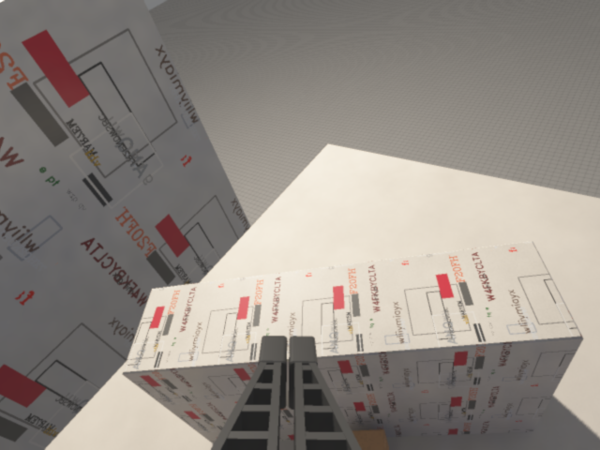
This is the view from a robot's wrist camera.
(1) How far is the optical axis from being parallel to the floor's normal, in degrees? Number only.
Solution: 46
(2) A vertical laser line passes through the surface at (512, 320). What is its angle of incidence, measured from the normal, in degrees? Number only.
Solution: 0
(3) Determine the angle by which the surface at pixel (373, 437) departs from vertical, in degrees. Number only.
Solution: 90
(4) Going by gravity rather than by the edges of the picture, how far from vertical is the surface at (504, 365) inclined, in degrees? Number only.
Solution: 0
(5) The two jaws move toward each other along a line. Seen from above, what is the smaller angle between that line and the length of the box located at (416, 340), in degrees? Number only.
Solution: 2
